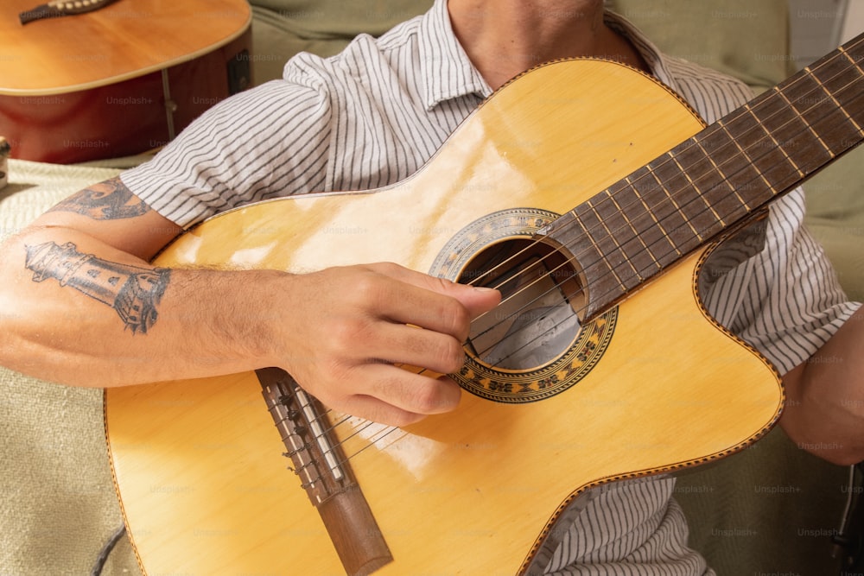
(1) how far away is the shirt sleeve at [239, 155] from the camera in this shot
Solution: 28.5 inches
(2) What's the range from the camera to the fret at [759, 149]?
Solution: 26.0 inches
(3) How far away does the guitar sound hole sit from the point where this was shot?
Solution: 28.0 inches
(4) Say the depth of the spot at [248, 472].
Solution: 25.9 inches
